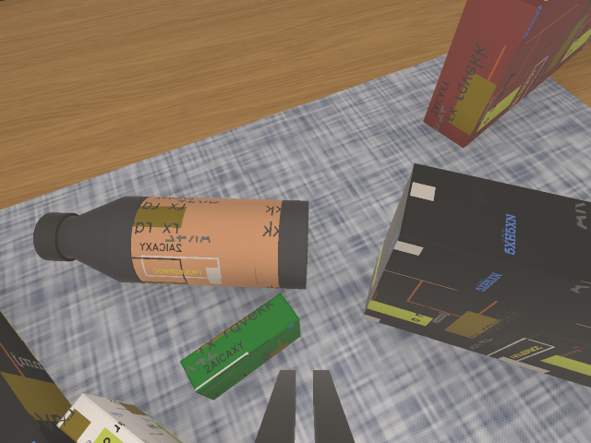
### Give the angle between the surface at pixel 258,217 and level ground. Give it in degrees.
5 deg

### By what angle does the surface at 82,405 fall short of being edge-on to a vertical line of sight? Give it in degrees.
90 deg

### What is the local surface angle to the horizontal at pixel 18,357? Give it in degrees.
90 deg

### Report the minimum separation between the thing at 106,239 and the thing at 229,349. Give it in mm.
8 mm

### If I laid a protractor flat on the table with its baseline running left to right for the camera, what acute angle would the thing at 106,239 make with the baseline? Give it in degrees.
3 deg

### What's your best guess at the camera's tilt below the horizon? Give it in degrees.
59 deg

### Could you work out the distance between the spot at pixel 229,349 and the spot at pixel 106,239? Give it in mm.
90 mm

